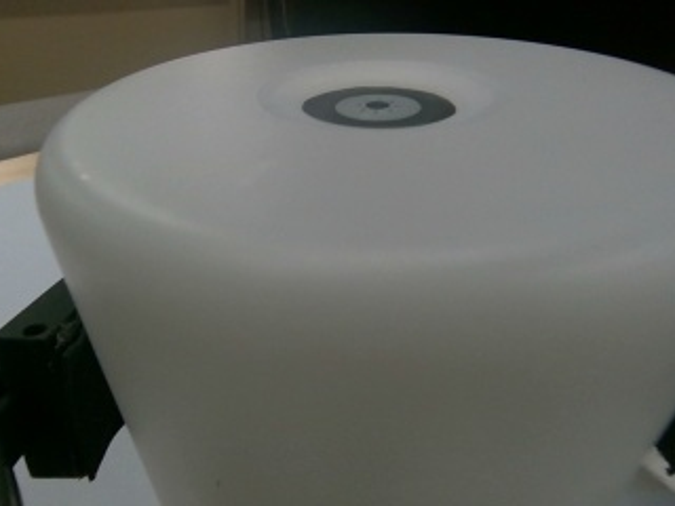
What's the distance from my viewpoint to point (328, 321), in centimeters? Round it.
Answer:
5
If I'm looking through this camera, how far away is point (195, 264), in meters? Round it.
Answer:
0.05
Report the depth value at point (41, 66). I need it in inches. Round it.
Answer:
51
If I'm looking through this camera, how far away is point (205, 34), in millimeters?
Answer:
1626
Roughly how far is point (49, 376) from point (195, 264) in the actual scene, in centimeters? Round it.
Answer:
4
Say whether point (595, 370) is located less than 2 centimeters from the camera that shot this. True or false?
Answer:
False.
